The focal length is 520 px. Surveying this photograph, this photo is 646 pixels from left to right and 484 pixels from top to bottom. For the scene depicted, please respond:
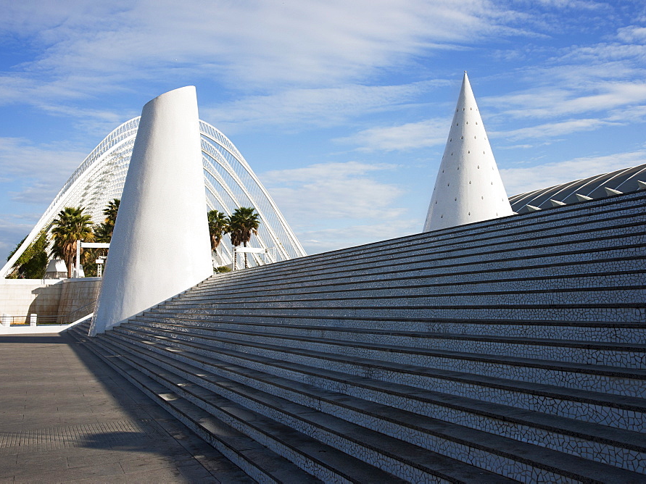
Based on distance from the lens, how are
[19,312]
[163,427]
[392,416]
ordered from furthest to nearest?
[19,312], [163,427], [392,416]

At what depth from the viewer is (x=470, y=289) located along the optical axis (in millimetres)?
6296

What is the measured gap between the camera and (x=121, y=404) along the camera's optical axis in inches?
289

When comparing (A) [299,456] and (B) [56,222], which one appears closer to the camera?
(A) [299,456]

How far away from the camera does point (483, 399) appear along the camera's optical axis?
3687 millimetres

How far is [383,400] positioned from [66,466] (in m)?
2.86

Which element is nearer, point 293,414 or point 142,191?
point 293,414

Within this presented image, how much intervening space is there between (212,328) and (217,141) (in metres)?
33.1

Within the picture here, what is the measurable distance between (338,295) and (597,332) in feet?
16.7

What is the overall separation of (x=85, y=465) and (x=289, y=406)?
6.11 feet

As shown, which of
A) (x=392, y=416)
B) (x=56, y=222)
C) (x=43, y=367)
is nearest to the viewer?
(x=392, y=416)

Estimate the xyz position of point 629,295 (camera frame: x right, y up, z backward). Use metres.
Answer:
(2.54, -0.44, -4.28)

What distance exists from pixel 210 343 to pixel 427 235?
4675 mm

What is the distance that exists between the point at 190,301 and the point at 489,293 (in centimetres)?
1210

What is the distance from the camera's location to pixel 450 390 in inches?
157

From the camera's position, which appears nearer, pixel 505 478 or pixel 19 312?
pixel 505 478

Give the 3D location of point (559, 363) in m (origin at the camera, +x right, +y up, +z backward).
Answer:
(1.64, -0.84, -3.60)

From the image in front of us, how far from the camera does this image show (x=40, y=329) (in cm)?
2581

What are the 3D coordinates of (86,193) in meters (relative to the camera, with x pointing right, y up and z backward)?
(-22.66, 4.62, -50.91)

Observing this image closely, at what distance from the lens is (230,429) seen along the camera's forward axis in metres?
5.38

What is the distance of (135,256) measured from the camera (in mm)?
19276

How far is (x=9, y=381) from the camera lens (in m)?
9.80

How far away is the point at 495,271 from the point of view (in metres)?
6.51
